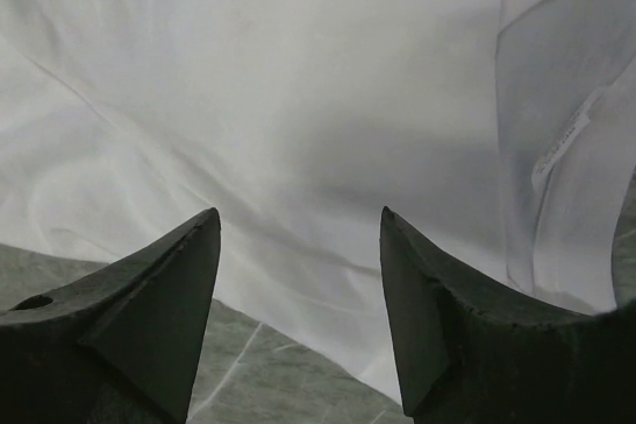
With x growing to the right, is centre_x minus the layered white cloth located at (156, 56)'s x less than zero?
=> no
With the gripper at the image centre, which of its sides is more likely to bump the layered white cloth located at (156, 56), left or right?
=> left
